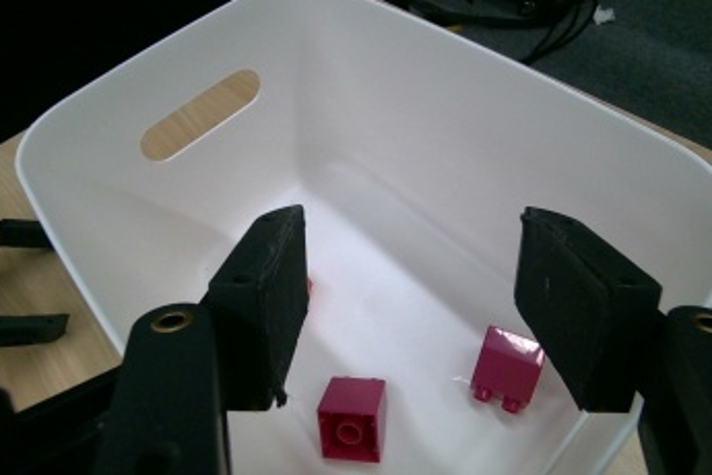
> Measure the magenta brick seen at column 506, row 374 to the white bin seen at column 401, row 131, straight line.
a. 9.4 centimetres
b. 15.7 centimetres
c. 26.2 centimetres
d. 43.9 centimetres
b.
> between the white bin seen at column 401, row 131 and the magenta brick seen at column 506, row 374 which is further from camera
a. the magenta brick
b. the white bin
b.
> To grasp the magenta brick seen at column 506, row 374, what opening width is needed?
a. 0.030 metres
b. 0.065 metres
a.
